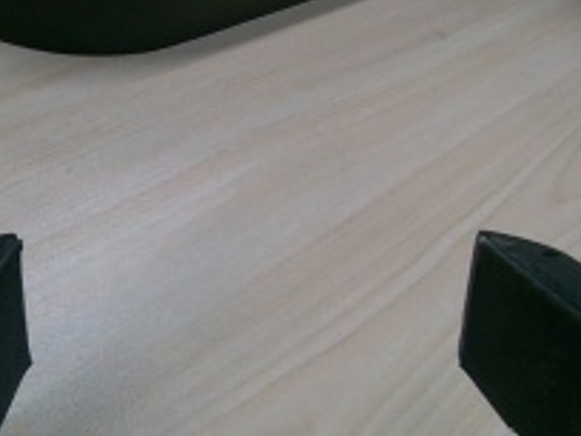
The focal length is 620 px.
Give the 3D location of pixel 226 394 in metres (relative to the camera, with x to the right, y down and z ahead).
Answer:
(-0.016, 0.043, 0.150)

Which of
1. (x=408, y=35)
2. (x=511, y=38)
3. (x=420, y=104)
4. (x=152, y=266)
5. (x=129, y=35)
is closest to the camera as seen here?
(x=152, y=266)

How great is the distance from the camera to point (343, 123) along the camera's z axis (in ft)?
0.71

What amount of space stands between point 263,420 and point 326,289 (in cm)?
4.4

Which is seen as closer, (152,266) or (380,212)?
(152,266)

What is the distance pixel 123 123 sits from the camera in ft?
0.59

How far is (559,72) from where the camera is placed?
29.0 cm

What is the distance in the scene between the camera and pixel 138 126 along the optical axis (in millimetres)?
181

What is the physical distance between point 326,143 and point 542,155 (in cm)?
9.4

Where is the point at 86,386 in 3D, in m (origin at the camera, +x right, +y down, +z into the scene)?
(-0.047, 0.039, 0.136)

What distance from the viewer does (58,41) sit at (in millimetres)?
177

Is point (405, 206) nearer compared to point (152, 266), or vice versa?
point (152, 266)

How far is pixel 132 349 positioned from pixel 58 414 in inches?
0.92

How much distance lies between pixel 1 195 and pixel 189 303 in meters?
0.06

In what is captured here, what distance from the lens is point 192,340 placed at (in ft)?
0.50

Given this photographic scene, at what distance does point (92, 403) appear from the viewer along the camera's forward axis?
5.32 inches

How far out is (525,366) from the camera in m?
0.09

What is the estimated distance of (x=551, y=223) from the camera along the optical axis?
0.23 m

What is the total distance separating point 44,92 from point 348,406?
0.400 feet

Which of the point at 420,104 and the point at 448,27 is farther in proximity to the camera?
the point at 448,27

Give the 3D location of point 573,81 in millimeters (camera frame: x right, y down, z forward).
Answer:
(120, -59, 291)

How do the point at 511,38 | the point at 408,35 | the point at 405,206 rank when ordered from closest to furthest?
the point at 405,206, the point at 408,35, the point at 511,38

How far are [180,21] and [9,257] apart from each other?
12.9cm
